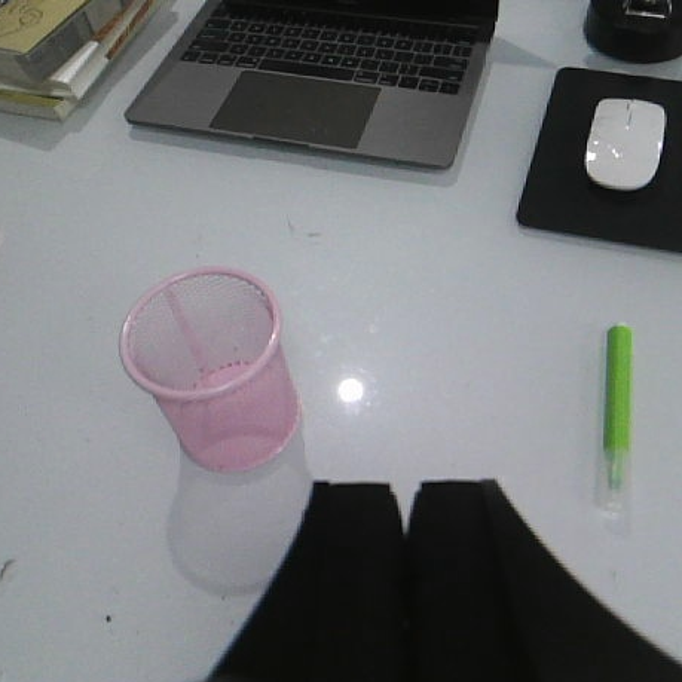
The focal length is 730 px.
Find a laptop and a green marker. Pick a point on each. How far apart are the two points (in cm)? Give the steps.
Laptop: pixel (363, 78), depth ~ 67.8 cm
Green marker: pixel (621, 335), depth ~ 49.1 cm
Gap in the image plane ~ 29.9 cm
Depth gap = 67.8 - 49.1 = 18.7 cm
Distance = sqrt(gap in the image plane**2 + depth gap**2) = sqrt(29.9**2 + 18.7**2) = 35.3 cm
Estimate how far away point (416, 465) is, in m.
0.461
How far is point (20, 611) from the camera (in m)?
0.420
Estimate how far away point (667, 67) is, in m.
0.681
